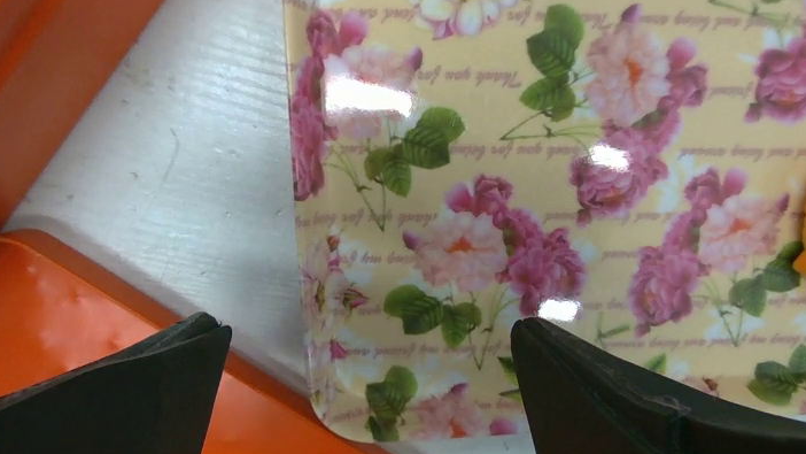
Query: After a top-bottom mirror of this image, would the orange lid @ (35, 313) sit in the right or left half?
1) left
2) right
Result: 1) left
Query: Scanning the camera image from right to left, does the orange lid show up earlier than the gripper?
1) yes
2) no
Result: 2) no
